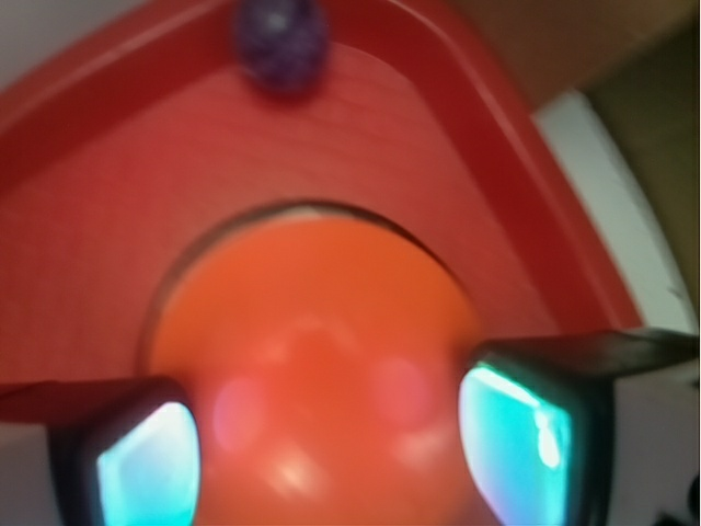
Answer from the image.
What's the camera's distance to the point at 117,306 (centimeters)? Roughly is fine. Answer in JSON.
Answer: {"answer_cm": 10}
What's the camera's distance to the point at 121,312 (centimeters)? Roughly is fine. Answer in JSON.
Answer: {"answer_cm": 10}
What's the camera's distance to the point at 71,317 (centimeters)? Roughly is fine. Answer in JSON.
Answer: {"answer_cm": 10}
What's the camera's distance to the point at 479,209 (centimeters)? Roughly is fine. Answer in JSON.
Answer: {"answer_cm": 12}
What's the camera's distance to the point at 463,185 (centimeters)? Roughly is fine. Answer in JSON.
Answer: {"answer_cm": 12}
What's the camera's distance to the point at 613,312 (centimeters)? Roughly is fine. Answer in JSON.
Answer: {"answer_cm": 10}
